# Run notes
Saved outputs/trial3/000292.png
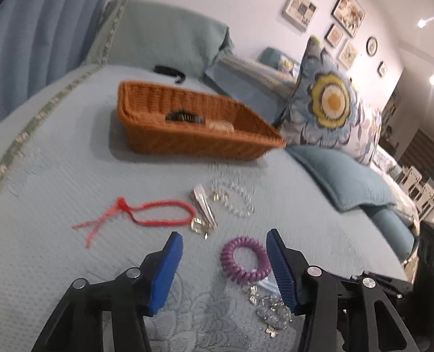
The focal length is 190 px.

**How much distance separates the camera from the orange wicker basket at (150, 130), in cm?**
approx. 21.8 centimetres

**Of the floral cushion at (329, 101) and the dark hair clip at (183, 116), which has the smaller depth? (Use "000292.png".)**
the dark hair clip

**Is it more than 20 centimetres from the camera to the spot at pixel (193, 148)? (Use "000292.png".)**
yes

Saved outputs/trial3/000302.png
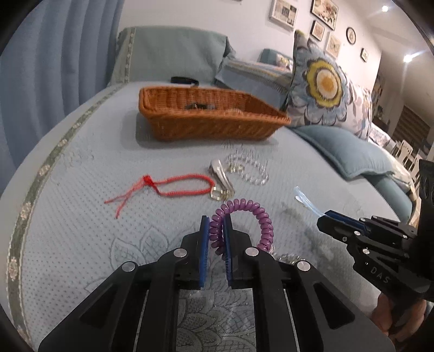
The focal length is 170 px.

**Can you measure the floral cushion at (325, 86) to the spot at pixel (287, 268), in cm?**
approx. 60.2 centimetres

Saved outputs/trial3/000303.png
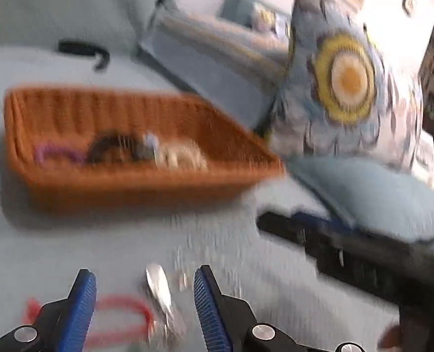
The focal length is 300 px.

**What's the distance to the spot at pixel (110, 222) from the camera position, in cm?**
approx. 25.4 centimetres

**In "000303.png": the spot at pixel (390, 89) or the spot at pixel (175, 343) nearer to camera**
the spot at pixel (175, 343)

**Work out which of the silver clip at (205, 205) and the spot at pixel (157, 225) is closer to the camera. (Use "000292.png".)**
the spot at pixel (157, 225)

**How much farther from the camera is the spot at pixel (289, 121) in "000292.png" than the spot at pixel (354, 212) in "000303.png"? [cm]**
7.2 centimetres

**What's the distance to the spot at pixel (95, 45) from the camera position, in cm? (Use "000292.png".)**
approx. 73.8 centimetres

